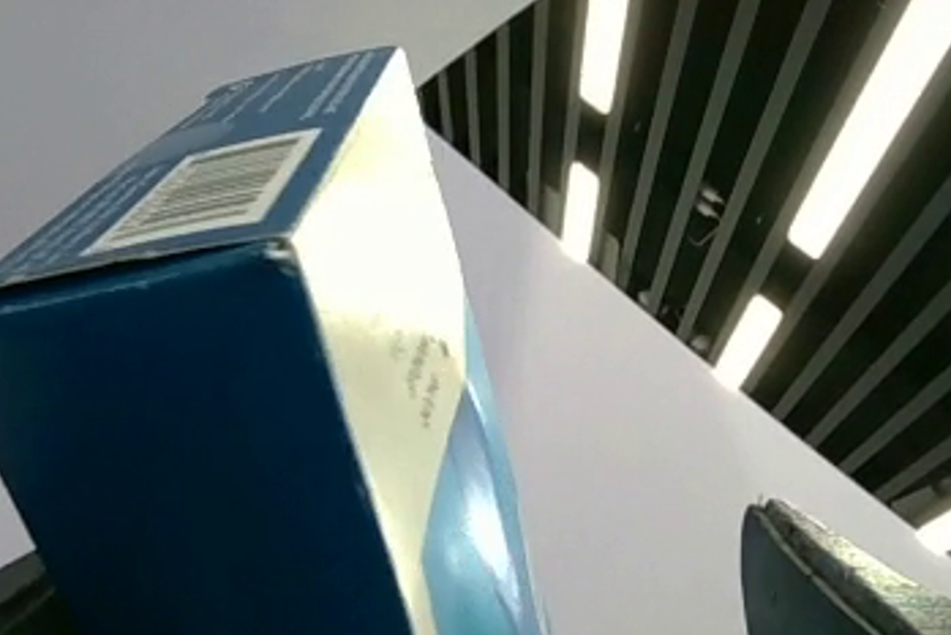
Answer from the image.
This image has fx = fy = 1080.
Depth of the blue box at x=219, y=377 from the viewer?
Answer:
8.6 cm
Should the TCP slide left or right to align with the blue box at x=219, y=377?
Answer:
Left
